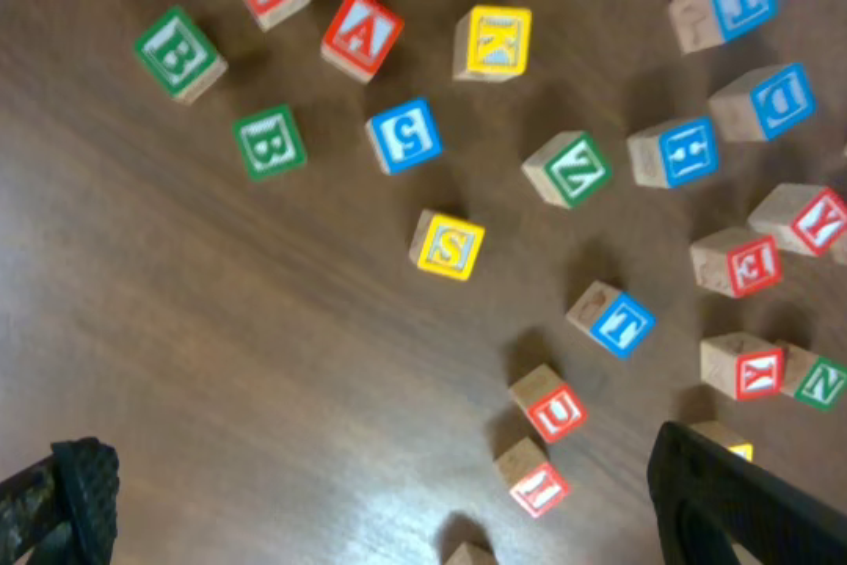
direction to move the block near (176, 54) to reach the wooden cube near (741, 360), left or right: right
Along the image's vertical axis, the block near (176, 54) is displaced from the wooden cube near (741, 360) in this direction: up.
